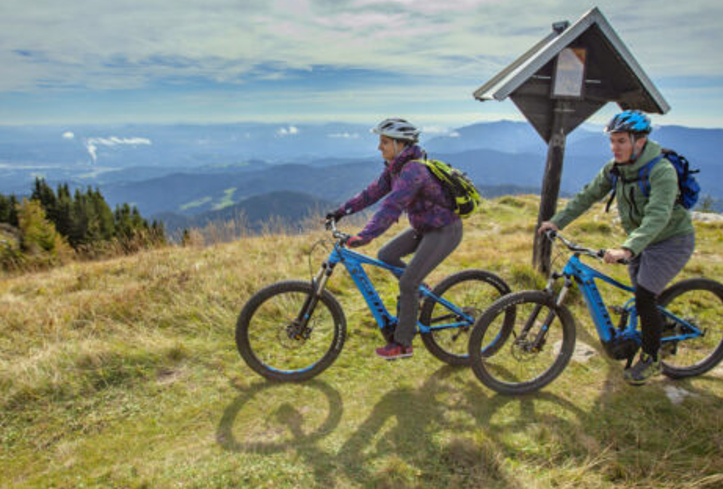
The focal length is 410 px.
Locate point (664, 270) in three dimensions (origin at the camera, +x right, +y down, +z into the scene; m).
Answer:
(3.20, 0.26, 4.39)

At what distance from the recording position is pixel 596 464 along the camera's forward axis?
3.72 meters

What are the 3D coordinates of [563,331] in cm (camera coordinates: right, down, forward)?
(226, 96, 468)

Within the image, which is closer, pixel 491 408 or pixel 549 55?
pixel 491 408

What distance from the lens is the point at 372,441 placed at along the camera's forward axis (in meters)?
4.07

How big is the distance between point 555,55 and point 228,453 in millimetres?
6933

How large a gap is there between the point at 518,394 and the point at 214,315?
13.9 ft

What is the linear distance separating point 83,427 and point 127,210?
73072 millimetres

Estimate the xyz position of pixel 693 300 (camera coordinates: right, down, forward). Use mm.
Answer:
(5417, 884, 6793)

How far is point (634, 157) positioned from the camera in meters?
4.22

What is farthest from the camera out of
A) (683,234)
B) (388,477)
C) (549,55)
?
(549,55)

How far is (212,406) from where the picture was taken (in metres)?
4.50

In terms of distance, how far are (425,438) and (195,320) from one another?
12.4 feet

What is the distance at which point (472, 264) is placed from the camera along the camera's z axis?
8.57m

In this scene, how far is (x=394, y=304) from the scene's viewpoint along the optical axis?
6.91 m

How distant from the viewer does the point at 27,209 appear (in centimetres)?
5089

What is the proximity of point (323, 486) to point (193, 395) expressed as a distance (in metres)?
1.94

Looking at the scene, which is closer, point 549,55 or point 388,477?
point 388,477

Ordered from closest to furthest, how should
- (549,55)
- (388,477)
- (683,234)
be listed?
(388,477) → (683,234) → (549,55)

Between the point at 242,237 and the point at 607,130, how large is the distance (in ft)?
30.6

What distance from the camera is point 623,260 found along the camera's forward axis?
13.0 feet

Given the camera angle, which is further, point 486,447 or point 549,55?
point 549,55

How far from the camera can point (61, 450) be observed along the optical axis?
12.8 feet
